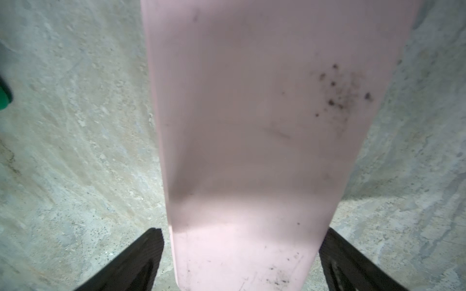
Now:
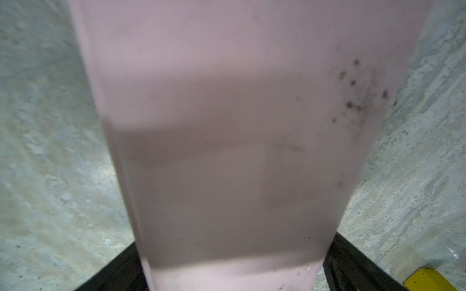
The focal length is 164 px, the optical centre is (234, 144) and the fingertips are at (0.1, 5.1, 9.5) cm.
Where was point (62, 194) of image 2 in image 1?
[100, 155]
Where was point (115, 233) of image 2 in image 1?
[134, 187]
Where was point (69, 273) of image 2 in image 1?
[116, 217]
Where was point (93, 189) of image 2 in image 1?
[114, 151]
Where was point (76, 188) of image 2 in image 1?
[106, 150]
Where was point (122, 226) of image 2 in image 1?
[137, 182]
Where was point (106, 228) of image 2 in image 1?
[128, 182]
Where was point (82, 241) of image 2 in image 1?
[117, 192]
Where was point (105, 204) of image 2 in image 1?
[123, 162]
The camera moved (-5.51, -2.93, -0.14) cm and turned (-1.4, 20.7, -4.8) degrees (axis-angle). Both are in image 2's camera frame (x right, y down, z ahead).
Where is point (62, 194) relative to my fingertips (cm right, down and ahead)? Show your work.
Same point in image 1: (100, 155)
Lens distortion: small
Corrected for the turn = (100, 155) rotated by (1.4, -20.7, 4.8) degrees = (-50, 135)
Parallax in x = -50 - 62 = -112 px
Pixels from centre = -50 - 234 = -284 px
Depth = (focal length * move right - pixels from centre * move ahead) / parallax = (164 * (-5.51) - (-284) * (-0.14)) / (-112) = (-903.64 - 39.76) / (-112) = -943.4 / (-112) = 8.4 cm
Right of the camera ~ -8.9 cm
Down from the camera ~ 2.4 cm
From the fingertips = (right, down, depth) - fingertips = (-8.9, 2.4, 8.4) - (0.1, 5.1, 9.5) = (-9.0, -2.7, -1.1) cm
Between the fingers? no
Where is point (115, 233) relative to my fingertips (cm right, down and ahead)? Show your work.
Same point in image 1: (134, 187)
Lens distortion: small
Corrected for the turn = (134, 187) rotated by (1.4, -20.7, 4.8) degrees = (20, 184)
Parallax in x = 20 - 115 = -95 px
Pixels from centre = 20 - 234 = -214 px
Depth = (focal length * move right - pixels from centre * move ahead) / parallax = (164 * (-5.51) - (-214) * (-0.14)) / (-95) = (-903.64 - 29.96) / (-95) = -933.6 / (-95) = 9.8 cm
Right of the camera ~ -7.2 cm
Down from the camera ~ 5.0 cm
From the fingertips = (right, down, depth) - fingertips = (-7.2, 5.0, 9.8) - (0.1, 5.1, 9.5) = (-7.3, -0.1, 0.3) cm
Between the fingers? no
